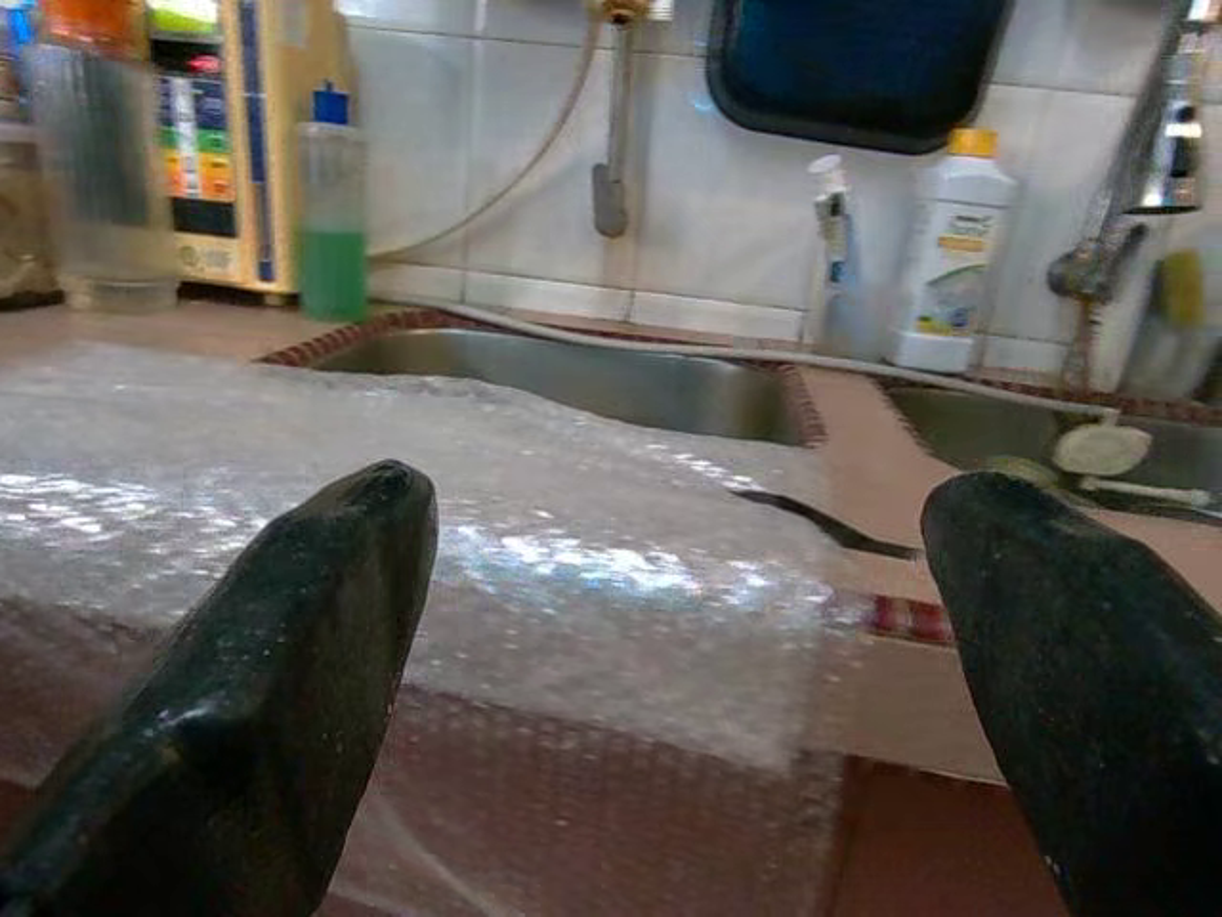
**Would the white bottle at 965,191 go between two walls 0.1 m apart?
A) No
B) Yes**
B) Yes

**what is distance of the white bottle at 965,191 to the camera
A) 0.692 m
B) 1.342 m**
A) 0.692 m

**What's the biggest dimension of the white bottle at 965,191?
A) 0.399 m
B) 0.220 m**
B) 0.220 m

